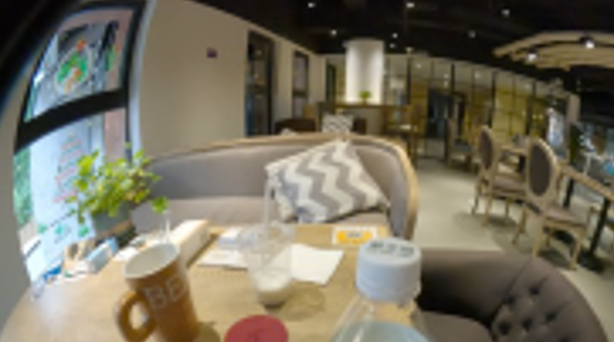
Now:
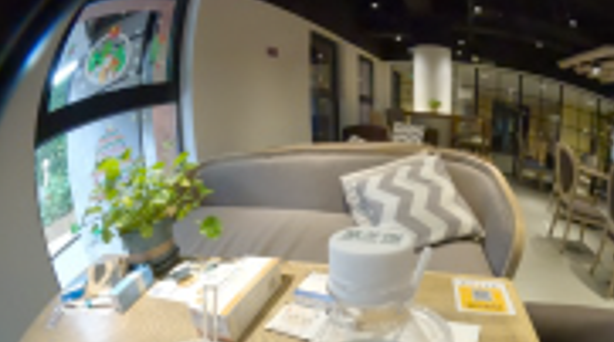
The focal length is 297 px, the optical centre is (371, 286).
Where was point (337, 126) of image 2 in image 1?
[270, 121]
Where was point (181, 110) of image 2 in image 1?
[129, 114]
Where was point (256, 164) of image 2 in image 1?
[193, 159]
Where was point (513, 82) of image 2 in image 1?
[446, 71]
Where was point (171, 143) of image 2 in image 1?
[120, 146]
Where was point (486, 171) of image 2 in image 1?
[392, 151]
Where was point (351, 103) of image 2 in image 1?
[284, 97]
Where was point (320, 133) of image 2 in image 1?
[255, 128]
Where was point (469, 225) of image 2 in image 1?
[375, 198]
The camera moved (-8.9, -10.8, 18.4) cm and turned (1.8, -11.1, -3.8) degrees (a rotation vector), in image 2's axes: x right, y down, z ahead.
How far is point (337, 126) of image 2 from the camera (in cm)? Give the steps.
Same point in image 1: (270, 121)
Lens distortion: too large to triangulate
Estimated depth ~ 401.6 cm
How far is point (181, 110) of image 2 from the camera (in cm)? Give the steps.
Same point in image 1: (129, 114)
Lens distortion: too large to triangulate
Estimated depth ~ 139.1 cm
